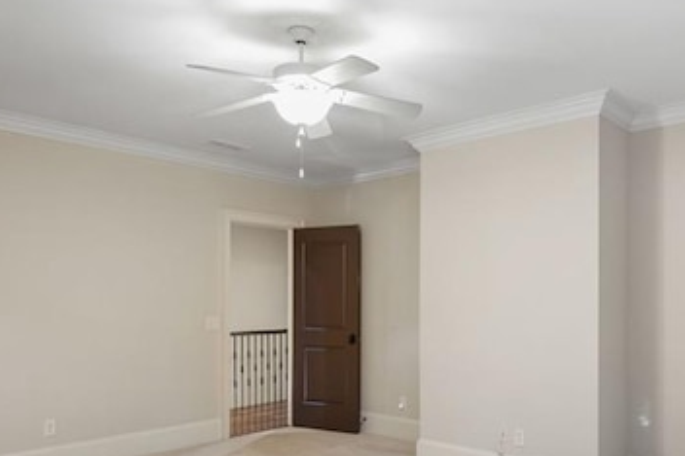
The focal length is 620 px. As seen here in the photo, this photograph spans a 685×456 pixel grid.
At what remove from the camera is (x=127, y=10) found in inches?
123

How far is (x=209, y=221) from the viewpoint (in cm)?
609

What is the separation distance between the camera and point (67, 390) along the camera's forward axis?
5.04 m

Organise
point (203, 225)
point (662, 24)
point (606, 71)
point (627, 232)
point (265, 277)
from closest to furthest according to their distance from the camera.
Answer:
point (662, 24) < point (606, 71) < point (627, 232) < point (203, 225) < point (265, 277)

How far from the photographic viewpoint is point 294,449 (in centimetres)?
549

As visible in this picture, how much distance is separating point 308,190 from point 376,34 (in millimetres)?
3841

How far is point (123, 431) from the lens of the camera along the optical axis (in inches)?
209

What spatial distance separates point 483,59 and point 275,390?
617 centimetres

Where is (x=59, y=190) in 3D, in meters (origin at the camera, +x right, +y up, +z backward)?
(-2.22, 0.27, -5.20)

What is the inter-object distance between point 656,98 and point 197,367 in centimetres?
445

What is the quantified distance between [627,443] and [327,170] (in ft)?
12.7

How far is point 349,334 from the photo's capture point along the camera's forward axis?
6.36 meters

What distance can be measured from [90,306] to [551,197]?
3762mm

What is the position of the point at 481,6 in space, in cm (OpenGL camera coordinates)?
(65, 100, -293)

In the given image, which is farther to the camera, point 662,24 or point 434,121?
point 434,121

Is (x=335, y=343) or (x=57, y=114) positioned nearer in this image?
(x=57, y=114)

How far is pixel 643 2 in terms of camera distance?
2819 mm

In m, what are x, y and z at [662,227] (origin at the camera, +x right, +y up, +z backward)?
(2.29, 0.01, -4.26)

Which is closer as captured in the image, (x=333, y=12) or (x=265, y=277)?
(x=333, y=12)

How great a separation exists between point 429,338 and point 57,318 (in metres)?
2.96

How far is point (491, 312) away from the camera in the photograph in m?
4.57

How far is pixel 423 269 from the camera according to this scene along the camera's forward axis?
5113mm

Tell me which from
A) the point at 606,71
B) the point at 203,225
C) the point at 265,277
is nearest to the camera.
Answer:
the point at 606,71
